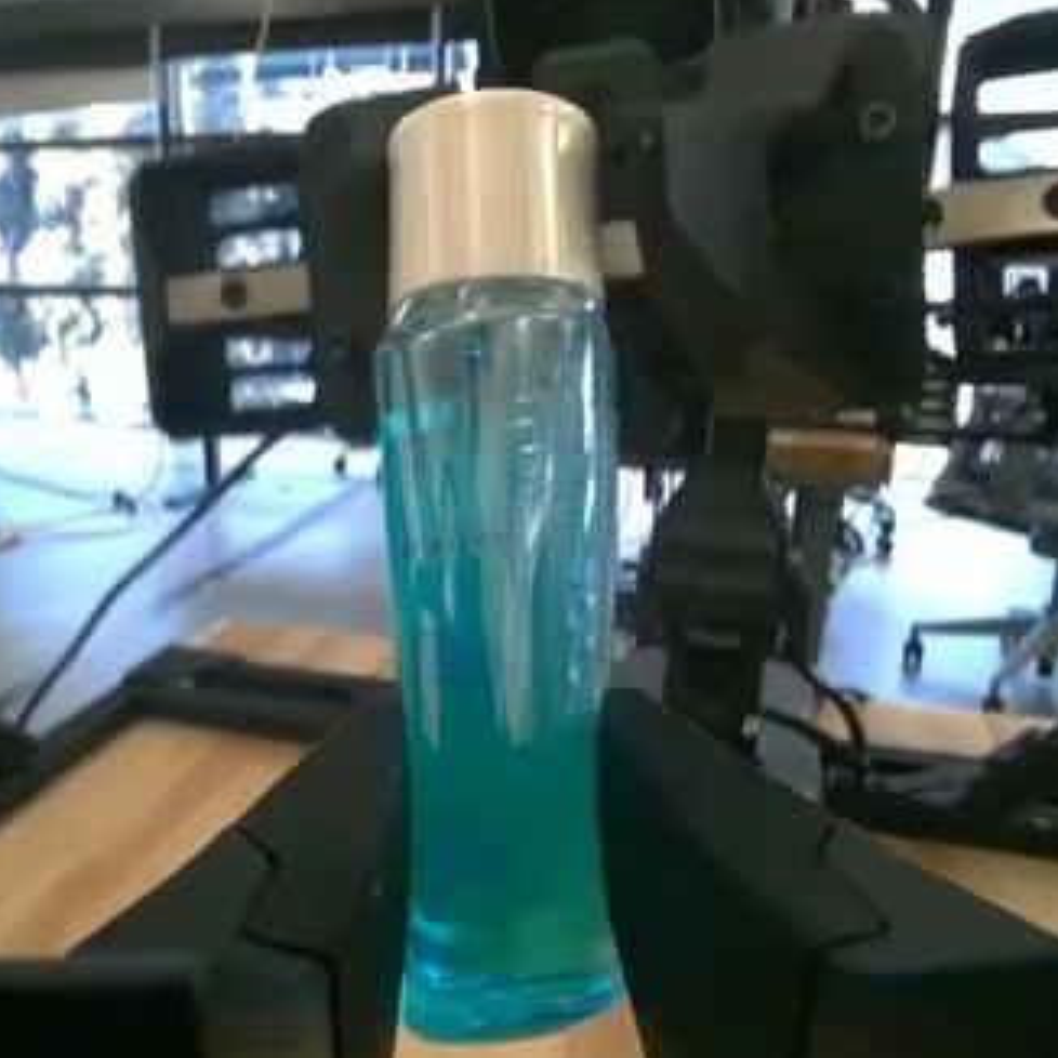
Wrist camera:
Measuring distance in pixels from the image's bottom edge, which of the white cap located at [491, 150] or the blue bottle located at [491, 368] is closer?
the blue bottle
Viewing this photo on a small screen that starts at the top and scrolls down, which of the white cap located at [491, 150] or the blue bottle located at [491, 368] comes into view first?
the white cap
